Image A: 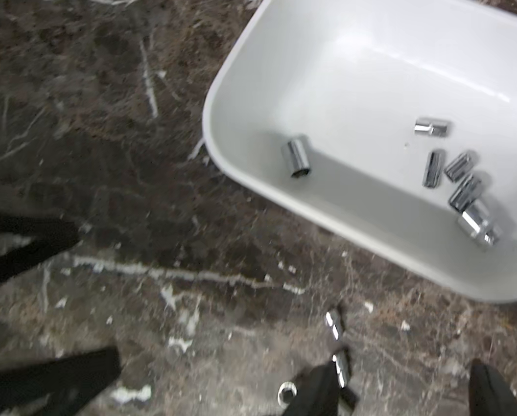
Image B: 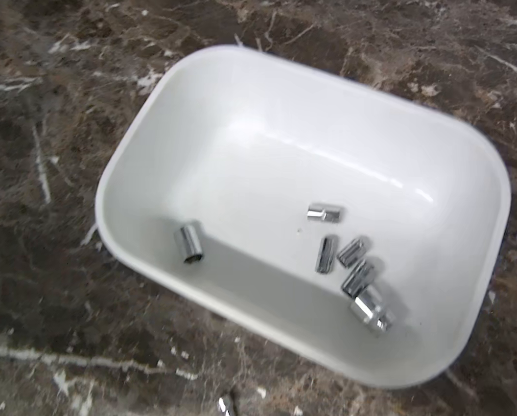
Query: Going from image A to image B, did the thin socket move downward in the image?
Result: yes
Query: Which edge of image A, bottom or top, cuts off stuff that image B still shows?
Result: top
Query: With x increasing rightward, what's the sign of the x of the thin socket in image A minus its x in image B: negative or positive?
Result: positive
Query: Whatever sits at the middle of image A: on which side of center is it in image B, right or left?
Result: left
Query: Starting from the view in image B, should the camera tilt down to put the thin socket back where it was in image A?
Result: yes
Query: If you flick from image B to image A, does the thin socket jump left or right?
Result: right
